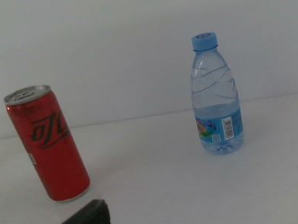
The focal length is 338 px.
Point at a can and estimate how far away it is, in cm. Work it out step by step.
Location: (48, 142)
Opposite edges: (23, 87), (73, 198)
Apparent size = √((73 - 23)² + (198 - 87)²) = 122 px
Actual size ≈ 15.6 cm
Distance = focal length × actual size / apparent size = 338 × 15.6 / 122 = 43.2 cm
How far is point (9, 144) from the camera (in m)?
0.677
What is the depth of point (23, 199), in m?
0.488
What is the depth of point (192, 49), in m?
0.594
